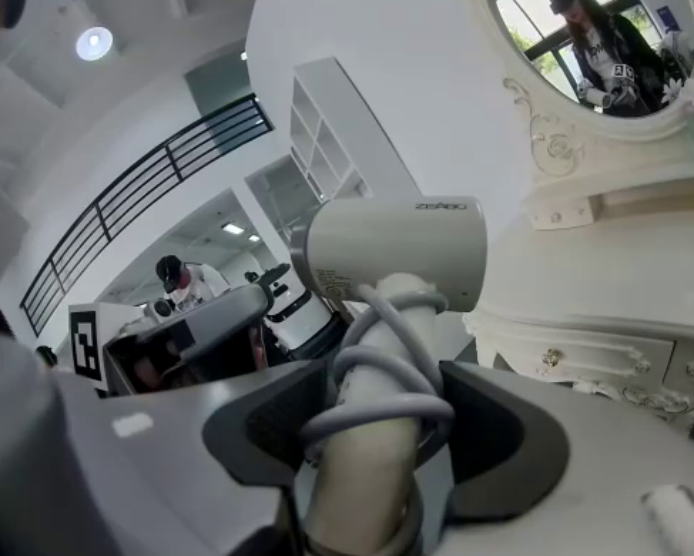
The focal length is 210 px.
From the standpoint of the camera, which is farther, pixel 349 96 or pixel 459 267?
pixel 349 96

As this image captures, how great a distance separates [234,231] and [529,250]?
4603 millimetres

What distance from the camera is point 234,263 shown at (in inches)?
185.51

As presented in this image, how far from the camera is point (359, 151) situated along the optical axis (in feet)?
3.08

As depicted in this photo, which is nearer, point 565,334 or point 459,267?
point 459,267

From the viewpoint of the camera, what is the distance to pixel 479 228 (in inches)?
3.66

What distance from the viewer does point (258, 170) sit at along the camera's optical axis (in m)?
2.75

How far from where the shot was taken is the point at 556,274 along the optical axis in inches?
11.67

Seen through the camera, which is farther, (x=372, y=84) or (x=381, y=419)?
(x=372, y=84)

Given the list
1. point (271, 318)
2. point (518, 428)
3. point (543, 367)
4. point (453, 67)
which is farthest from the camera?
point (271, 318)

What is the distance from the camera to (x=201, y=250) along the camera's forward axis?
12.637 ft

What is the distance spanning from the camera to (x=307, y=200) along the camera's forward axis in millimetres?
4232

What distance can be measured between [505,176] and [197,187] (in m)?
3.42

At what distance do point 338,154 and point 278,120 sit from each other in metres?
1.99

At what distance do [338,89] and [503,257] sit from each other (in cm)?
111.1

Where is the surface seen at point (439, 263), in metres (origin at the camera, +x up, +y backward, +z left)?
(0.007, -0.100, -0.046)

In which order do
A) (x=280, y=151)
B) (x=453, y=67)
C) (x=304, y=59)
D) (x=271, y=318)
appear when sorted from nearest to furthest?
(x=453, y=67) < (x=304, y=59) < (x=271, y=318) < (x=280, y=151)

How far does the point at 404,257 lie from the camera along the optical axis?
104mm

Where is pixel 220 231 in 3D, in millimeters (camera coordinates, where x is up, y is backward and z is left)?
(820, -3799, 2414)

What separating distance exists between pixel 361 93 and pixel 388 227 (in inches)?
48.05

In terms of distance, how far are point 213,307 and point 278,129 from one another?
3.33m

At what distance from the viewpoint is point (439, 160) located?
2.565ft

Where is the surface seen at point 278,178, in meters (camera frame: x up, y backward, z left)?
(1.720, -3.548, 1.254)
